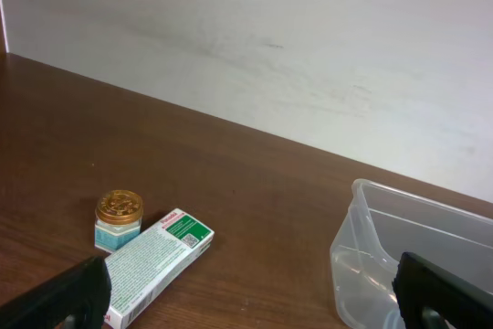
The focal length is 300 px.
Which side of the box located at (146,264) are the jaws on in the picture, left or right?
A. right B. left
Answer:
A.
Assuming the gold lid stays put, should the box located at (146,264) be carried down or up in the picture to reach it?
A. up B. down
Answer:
A.
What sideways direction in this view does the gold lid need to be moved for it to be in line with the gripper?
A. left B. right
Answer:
B.
